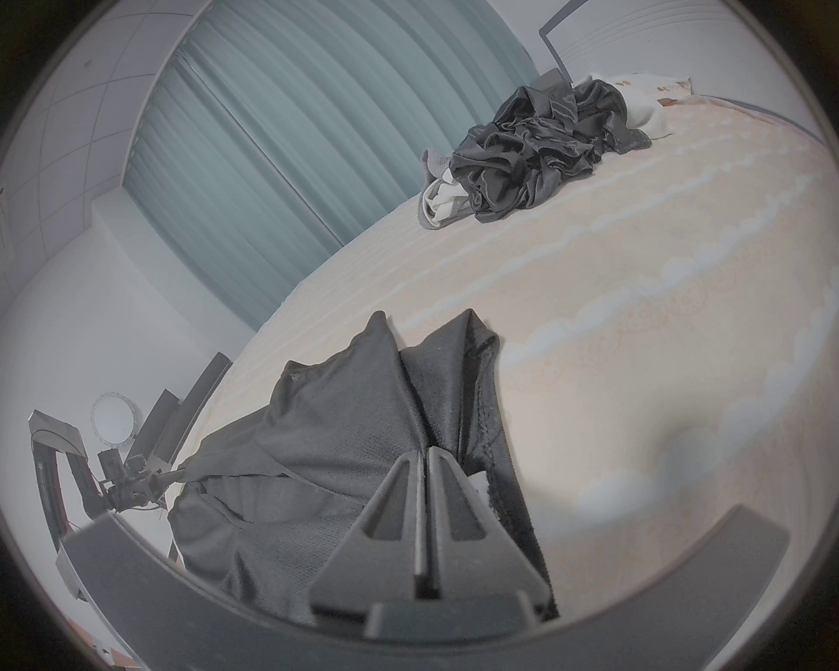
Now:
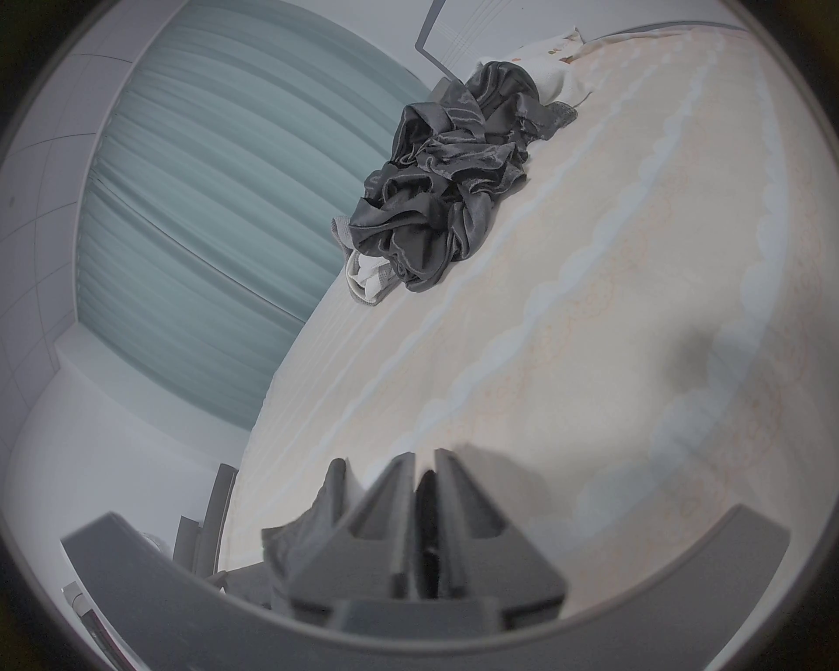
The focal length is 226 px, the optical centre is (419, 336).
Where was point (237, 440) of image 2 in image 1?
[240, 335]
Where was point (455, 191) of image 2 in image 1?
[537, 161]
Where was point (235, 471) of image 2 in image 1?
[229, 363]
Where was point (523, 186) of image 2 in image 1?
[588, 177]
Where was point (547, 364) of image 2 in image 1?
[566, 260]
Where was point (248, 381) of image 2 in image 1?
[270, 284]
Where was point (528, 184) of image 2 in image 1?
[592, 176]
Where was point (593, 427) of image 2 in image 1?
[586, 286]
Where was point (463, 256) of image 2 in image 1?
[527, 205]
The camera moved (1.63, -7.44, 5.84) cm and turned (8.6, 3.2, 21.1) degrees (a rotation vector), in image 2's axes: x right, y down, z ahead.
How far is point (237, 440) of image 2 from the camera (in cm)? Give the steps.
Same point in image 1: (240, 335)
Lens distortion: too large to triangulate
Estimated depth ≈ 182.5 cm
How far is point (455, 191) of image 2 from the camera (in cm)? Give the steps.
Same point in image 1: (537, 161)
Lens distortion: too large to triangulate
Estimated depth ≈ 18.9 cm
